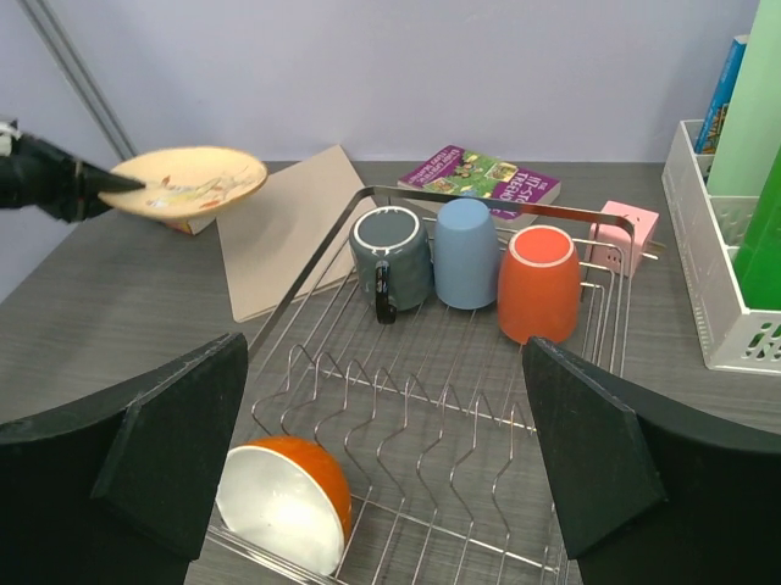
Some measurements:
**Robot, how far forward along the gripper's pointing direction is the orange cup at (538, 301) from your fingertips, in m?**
around 0.198 metres

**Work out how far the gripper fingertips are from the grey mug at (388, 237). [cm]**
around 35.8 centimetres

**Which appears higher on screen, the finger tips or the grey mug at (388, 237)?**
the grey mug at (388, 237)

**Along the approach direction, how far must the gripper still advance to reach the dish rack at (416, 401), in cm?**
around 14.8 centimetres

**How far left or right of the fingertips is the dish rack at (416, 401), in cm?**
2.7 centimetres to the right

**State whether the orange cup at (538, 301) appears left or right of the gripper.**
right

